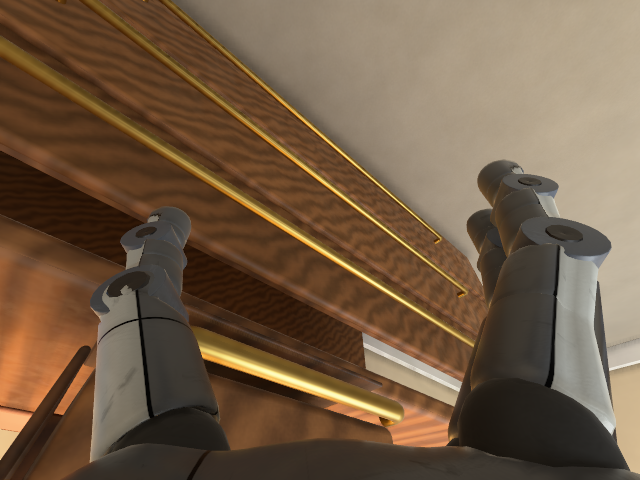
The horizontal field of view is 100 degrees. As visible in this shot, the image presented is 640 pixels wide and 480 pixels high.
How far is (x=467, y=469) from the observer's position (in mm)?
31

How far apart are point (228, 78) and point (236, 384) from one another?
0.64 m

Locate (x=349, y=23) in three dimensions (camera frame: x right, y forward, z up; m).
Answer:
(0.078, 0.715, 0.571)

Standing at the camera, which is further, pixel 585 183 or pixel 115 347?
pixel 585 183

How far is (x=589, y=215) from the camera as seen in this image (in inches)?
43.63

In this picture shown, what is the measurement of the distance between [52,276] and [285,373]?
20.0 centimetres

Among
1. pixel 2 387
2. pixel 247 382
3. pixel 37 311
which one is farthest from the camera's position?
pixel 2 387

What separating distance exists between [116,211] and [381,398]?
3.861 ft

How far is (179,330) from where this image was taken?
2.71 inches

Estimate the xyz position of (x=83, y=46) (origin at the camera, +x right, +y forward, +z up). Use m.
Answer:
(-0.311, 0.357, 0.255)

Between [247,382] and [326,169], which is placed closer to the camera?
[247,382]

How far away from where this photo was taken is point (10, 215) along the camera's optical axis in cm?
80.7

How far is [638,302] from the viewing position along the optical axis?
58.48 inches

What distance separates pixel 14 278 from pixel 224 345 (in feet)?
0.63

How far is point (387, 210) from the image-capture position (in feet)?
2.70

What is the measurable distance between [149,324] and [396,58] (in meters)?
0.92

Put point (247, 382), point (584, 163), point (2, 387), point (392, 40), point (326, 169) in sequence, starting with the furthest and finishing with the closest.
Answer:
point (584, 163), point (392, 40), point (326, 169), point (2, 387), point (247, 382)

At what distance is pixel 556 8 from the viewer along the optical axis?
2.256 ft

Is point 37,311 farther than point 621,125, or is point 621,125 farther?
point 621,125

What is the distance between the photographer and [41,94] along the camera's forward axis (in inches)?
10.84

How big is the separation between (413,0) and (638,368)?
8.121 feet

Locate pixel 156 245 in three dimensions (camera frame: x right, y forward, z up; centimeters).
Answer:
(-6.0, 9.9, -0.2)

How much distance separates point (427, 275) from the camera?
726mm
